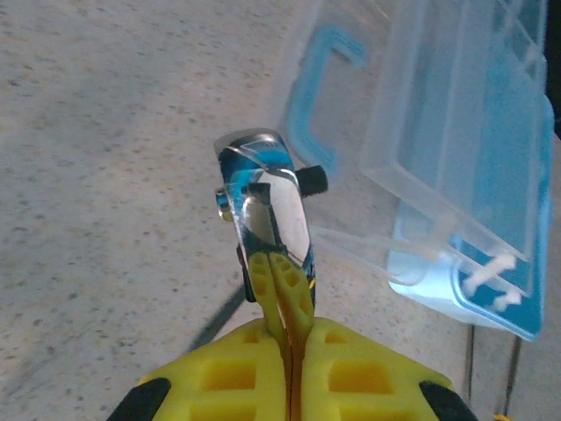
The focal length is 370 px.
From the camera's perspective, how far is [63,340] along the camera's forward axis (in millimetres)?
187

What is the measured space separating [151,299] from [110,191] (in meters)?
0.07

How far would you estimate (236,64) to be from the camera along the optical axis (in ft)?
0.85

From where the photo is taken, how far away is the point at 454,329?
37.5 centimetres

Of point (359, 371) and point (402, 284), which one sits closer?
point (359, 371)

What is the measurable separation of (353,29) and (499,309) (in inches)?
10.85

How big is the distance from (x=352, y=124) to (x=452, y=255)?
0.14 meters

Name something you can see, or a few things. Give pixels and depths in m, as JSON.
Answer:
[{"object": "worktop", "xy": [101, 124], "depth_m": 0.207}]

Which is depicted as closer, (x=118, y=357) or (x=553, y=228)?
(x=118, y=357)

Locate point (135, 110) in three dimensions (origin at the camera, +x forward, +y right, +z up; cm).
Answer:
(21.8, -8.7, 6.0)

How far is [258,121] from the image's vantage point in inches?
10.48

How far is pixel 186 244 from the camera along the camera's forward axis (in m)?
0.23

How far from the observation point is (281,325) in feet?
0.26

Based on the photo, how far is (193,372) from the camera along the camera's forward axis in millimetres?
65

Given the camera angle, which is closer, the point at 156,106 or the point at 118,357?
the point at 118,357

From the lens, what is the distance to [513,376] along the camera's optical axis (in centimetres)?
43.2

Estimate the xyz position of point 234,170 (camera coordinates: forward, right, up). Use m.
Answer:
(0.080, -0.010, 0.009)
